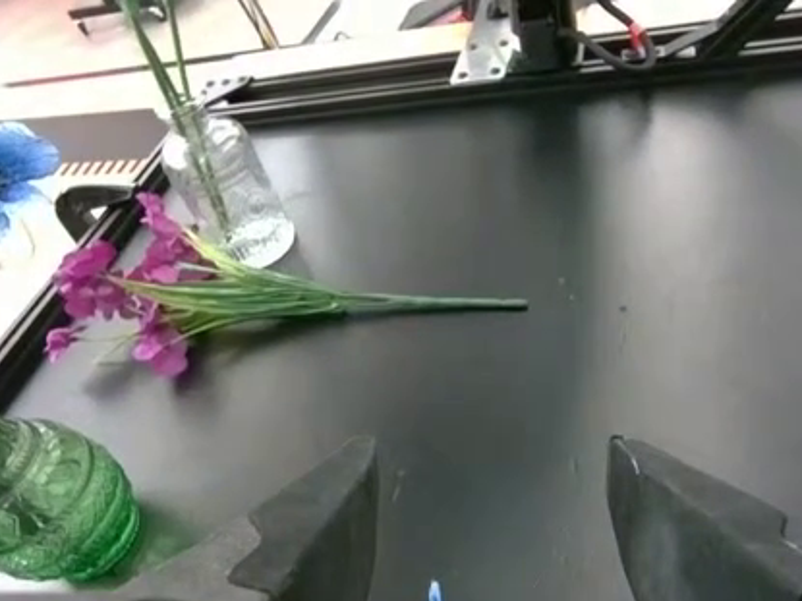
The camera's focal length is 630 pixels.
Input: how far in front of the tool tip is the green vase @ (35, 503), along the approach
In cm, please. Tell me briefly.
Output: Looking down the gripper's axis, the fingertips are behind the green vase @ (35, 503) by 15.2 centimetres.
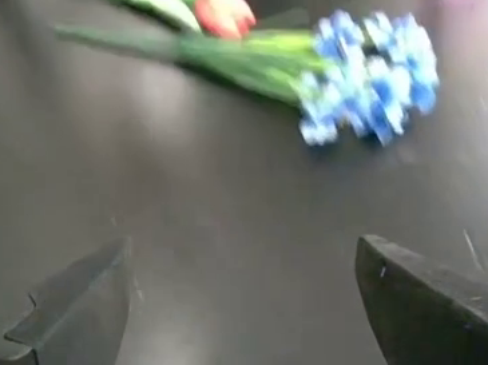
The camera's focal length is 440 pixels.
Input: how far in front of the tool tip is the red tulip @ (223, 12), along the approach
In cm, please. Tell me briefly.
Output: Looking down the gripper's axis, the fingertips are behind the red tulip @ (223, 12) by 28.1 centimetres.
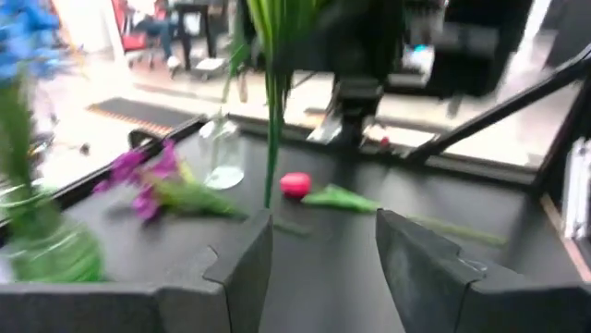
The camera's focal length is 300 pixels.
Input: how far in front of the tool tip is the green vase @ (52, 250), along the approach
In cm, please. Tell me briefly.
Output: Looking down the gripper's axis, the fingertips are behind the green vase @ (52, 250) by 15.0 centimetres.
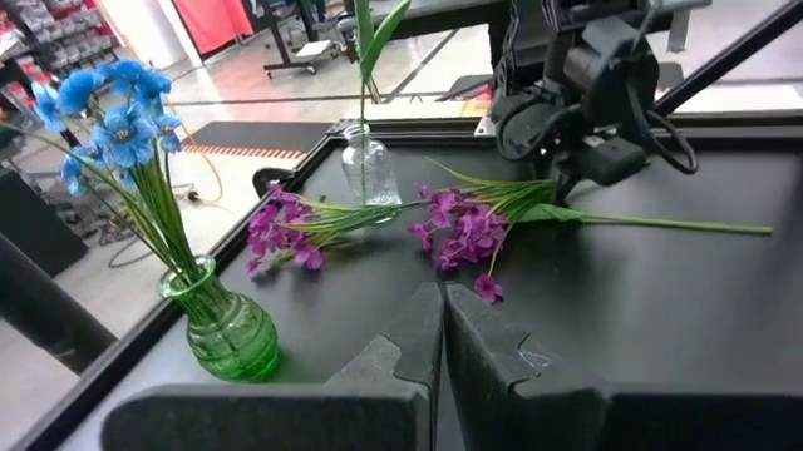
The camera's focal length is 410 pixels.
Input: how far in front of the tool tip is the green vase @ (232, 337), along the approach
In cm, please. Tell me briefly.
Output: Looking down the gripper's axis, the fingertips are behind the green vase @ (232, 337) by 21.8 centimetres.
